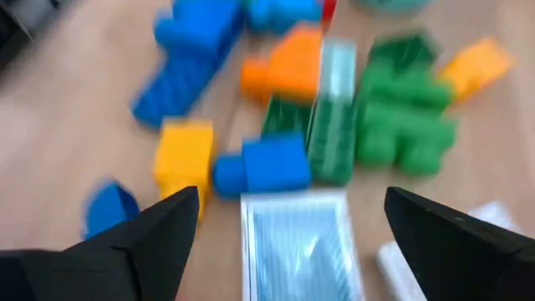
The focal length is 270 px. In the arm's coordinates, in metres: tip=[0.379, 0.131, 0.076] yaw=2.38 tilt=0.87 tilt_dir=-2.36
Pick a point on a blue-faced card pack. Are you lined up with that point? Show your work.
Blue-faced card pack: at (302, 242)
Going straight down, the gripper lands at: (283, 231)
Offset right in the picture ≈ 0.010 m
Offset up in the picture ≈ -0.007 m
Picture right, in the arm's axes = (cos(yaw), sin(yaw)) = (cos(2.38), sin(2.38)) = (-0.724, 0.690)
Picture up, in the arm's axes = (-sin(yaw), cos(yaw)) = (-0.690, -0.724)
Move = offset right × picture right + offset up × picture up = 0.010 × (-0.724, 0.690) + (-0.007) × (-0.690, -0.724) = (-0.002, 0.012) m
New position = tip + move = (0.379, 0.131) + (-0.002, 0.012) = (0.377, 0.143) m
Distance to move = √((-0.002)² + 0.012²) = 0.012 m
Lined up (within 0.02 m)? 0.012 < 0.02, so yes
